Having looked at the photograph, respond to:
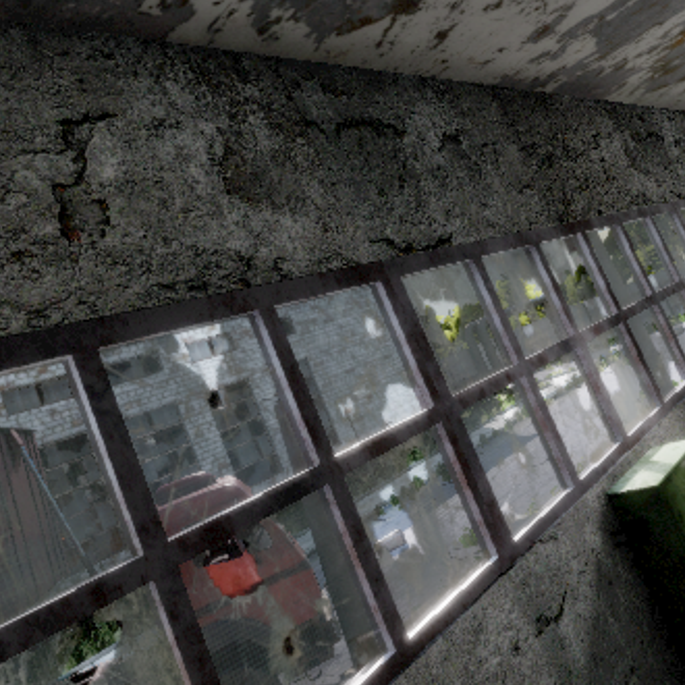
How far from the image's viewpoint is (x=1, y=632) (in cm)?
268

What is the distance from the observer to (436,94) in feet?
22.3

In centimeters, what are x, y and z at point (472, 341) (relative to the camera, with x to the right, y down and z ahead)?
(820, -13, 4313)

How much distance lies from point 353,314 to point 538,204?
33882mm

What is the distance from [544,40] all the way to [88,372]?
6176mm

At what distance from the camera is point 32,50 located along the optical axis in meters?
3.64

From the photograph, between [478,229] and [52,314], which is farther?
[478,229]

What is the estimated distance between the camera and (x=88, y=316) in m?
3.36

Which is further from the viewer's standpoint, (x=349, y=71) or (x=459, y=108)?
(x=459, y=108)

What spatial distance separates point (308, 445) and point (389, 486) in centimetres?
2459

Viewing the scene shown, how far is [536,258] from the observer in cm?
721

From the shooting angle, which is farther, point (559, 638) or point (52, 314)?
point (559, 638)

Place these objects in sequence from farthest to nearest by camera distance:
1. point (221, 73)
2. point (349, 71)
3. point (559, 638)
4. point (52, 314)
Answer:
point (349, 71) > point (559, 638) > point (221, 73) > point (52, 314)

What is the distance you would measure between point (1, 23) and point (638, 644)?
658 cm

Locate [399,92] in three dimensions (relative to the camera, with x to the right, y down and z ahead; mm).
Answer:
(529, -2388, 6295)

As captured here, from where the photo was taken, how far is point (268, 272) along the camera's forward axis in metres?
4.34

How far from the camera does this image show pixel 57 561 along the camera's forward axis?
37.7 ft

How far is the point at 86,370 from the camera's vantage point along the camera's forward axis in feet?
10.8

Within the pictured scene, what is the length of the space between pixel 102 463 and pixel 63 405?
26.0 metres

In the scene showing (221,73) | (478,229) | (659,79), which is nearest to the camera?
(221,73)

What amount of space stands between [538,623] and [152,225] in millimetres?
3936

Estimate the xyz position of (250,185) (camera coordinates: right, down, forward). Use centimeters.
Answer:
(-64, -108, 449)

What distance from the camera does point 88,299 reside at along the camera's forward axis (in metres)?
3.39
